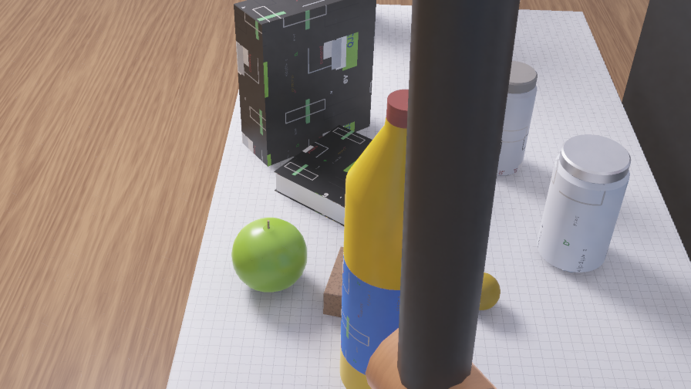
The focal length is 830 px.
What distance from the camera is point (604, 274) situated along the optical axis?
92.9cm

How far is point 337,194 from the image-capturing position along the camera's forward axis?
0.980 meters

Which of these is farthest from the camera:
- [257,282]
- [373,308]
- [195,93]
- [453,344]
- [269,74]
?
[195,93]

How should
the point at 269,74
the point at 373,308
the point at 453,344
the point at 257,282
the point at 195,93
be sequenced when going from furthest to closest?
the point at 195,93, the point at 269,74, the point at 257,282, the point at 373,308, the point at 453,344

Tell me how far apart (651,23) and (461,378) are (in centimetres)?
108.5

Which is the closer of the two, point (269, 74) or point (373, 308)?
point (373, 308)

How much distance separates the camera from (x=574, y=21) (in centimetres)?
141.0

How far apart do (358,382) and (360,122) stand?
1.479 feet

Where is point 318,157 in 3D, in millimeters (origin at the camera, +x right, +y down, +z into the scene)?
(-33, -46, 1037)

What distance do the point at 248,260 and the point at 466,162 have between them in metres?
0.475

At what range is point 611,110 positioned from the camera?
1.195 m

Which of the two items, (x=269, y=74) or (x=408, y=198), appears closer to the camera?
(x=408, y=198)

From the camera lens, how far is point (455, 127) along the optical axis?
397mm

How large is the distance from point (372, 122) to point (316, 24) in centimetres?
20.6

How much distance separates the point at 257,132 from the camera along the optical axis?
105.7 cm

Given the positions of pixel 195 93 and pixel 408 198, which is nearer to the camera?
pixel 408 198

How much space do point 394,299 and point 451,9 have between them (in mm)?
371

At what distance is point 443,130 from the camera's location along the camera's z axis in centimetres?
40.0

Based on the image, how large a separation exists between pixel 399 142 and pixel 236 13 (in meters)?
0.435

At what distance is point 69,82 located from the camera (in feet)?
7.720

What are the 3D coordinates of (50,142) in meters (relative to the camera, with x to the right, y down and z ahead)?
(-0.755, -0.133, 2.126)

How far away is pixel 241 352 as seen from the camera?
828 mm

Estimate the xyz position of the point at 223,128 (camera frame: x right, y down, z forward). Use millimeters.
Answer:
(-323, -174, 2195)
